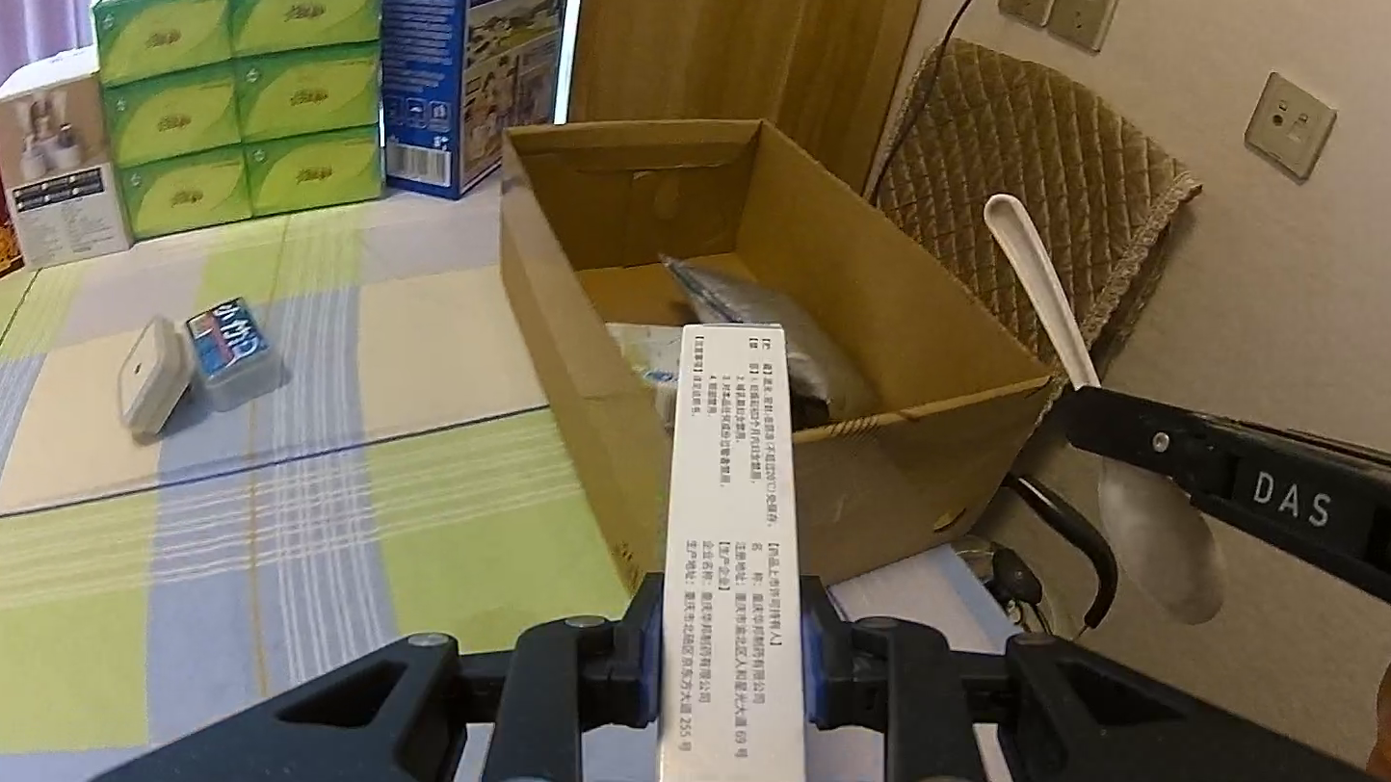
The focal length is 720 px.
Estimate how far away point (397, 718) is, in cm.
7.0
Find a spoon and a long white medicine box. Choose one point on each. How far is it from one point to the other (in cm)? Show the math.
Spoon: pixel (1039, 274), depth ≈ 20.6 cm
Long white medicine box: pixel (736, 535), depth ≈ 13.8 cm
Gap across the image ≈ 11.5 cm
Depth gap = 20.6 - 13.8 = 6.8 cm
Total distance = √(gap across the image² + depth gap²) = √(11.5² + 6.8²) = 13.4 cm
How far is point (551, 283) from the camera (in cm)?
37.6
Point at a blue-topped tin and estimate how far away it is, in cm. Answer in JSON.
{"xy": [232, 351], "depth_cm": 38.2}
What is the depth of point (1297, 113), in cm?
50.5
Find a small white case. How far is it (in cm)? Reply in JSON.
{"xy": [152, 382], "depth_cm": 33.0}
